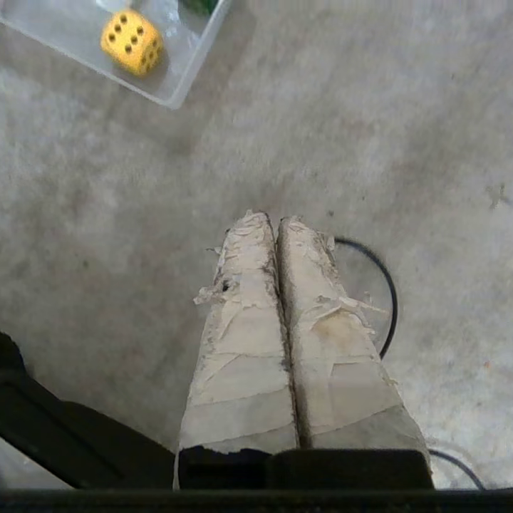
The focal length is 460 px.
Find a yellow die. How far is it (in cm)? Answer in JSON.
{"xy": [133, 41], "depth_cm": 49.0}
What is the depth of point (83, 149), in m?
0.550
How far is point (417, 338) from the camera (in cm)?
55.2
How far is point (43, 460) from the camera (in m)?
0.329
